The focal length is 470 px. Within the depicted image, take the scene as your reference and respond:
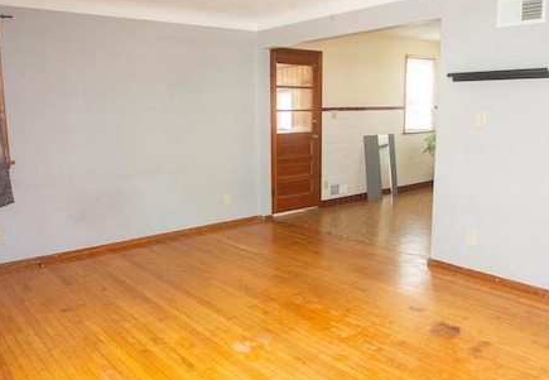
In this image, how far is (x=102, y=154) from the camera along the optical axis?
4567 millimetres

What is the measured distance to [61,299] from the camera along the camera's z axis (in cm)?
344

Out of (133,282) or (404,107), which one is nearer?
(133,282)

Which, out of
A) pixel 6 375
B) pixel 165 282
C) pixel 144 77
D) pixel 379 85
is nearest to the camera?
pixel 6 375

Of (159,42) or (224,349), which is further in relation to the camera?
(159,42)

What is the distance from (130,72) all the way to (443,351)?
3740 mm

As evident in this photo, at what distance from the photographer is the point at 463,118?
3.80 m

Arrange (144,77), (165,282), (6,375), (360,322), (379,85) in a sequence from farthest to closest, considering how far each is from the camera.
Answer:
1. (379,85)
2. (144,77)
3. (165,282)
4. (360,322)
5. (6,375)

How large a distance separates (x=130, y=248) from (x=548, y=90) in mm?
3883

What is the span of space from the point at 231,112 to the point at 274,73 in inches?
29.1

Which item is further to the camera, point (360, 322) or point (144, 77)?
point (144, 77)

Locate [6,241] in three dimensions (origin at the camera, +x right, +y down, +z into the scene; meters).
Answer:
(-2.39, 0.46, 4.10)

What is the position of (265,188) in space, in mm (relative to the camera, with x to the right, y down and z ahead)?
(-115, -15, 5906)

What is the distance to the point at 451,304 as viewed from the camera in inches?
131

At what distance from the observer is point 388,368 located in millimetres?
2525

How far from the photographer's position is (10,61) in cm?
395

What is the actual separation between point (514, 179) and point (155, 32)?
359 centimetres

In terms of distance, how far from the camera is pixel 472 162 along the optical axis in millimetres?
3794

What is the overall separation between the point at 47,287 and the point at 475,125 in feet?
11.9

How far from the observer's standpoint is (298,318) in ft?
10.2

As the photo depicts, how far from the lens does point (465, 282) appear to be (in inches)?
149

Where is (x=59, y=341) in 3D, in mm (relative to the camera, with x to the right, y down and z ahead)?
(-1309, 924, 2812)

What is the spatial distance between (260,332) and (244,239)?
86.2 inches
